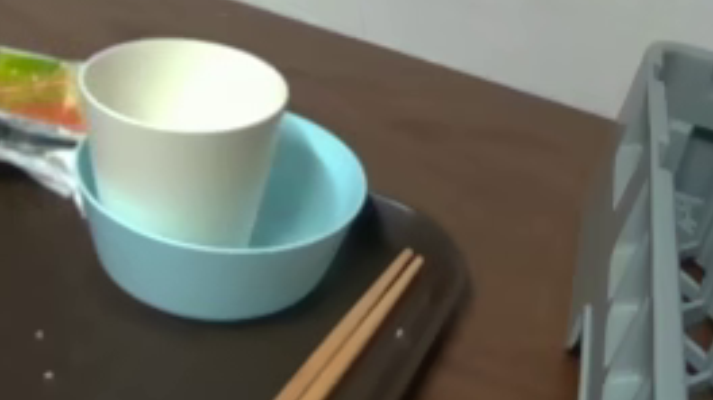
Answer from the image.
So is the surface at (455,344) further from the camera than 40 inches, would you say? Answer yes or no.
no

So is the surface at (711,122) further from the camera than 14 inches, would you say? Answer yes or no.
yes

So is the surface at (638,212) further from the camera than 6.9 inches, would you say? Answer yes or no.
yes

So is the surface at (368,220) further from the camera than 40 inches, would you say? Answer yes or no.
no

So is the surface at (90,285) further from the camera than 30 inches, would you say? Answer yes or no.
no

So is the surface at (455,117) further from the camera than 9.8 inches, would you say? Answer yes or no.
yes

